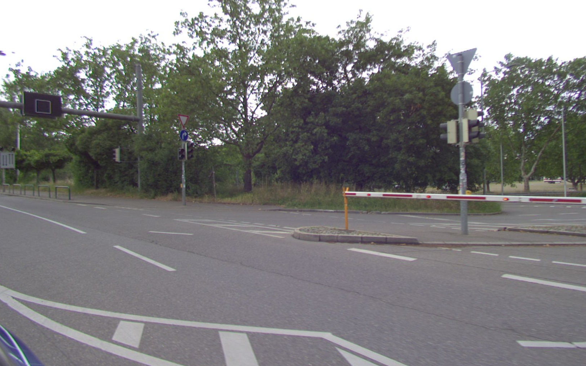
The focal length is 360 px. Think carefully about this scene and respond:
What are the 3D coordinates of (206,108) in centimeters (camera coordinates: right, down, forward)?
(-468, -395, 1953)

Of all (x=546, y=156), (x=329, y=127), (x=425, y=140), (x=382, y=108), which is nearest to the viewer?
(x=425, y=140)

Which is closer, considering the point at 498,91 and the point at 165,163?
the point at 165,163

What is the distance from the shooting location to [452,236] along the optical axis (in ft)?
29.5

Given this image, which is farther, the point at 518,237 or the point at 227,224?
the point at 227,224

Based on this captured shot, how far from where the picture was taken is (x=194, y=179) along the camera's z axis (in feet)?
71.1

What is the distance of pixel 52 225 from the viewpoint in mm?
12129

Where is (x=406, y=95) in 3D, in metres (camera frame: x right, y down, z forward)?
(6.47, -4.87, 20.18)

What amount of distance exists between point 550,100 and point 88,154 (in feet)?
137

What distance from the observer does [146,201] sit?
23177mm

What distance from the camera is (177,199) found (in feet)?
70.3

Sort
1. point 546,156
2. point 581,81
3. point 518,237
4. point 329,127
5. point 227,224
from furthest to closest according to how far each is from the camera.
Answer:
point 546,156
point 581,81
point 329,127
point 227,224
point 518,237

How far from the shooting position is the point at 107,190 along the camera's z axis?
3009 centimetres

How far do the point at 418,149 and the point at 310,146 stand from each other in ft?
22.2

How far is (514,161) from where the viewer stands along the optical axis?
125 feet

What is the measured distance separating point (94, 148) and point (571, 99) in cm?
4123

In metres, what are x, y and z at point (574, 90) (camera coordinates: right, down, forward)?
(26.86, -8.57, 33.25)

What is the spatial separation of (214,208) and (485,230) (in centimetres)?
1234

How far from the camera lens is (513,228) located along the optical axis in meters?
11.0

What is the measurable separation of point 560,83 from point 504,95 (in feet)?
15.6

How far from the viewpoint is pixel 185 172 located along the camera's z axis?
71.6 feet

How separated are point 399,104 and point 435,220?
19.7 ft
